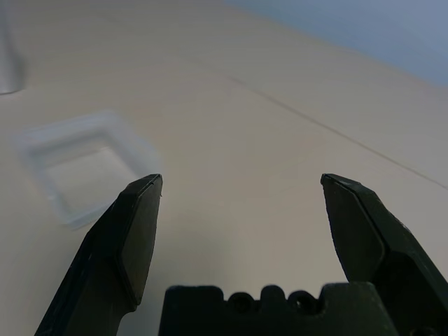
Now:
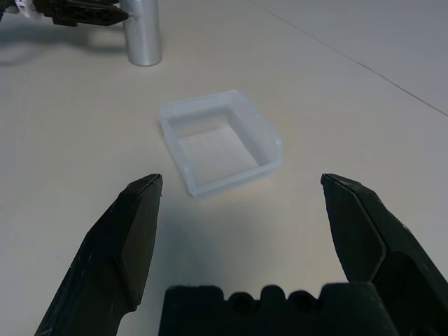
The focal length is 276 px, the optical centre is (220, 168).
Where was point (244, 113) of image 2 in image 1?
[120, 133]
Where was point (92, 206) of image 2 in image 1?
out of view
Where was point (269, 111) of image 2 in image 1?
[148, 129]
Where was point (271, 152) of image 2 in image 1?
[151, 167]
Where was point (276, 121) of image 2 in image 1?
[156, 137]
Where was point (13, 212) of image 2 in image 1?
out of view
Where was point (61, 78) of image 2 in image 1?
out of view
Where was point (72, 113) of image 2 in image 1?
out of view
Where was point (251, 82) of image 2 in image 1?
[129, 102]
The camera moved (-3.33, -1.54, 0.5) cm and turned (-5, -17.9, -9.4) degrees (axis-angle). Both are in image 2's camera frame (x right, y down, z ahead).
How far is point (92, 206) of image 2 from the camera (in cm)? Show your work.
Match in image 1: out of view, so can't triangulate
Depth by eye ≈ 25.4 cm
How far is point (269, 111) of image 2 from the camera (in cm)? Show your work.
Match in image 1: (148, 129)
Lens distortion: small
With the camera's turn undone = (148, 129) rotated by (5, 17.9, 9.4) degrees = (244, 101)
Disparity in x = 244 - 269 = -25 px
Pixels from centre = 244 - 220 = 24 px
Depth = (focal length × move right - pixels from centre × move ahead) / disparity = (276 × (-3.33) - 24 × 0.5) / (-25) = (-919.08 - 12) / (-25) = -931.08 / (-25) = 37.2 cm
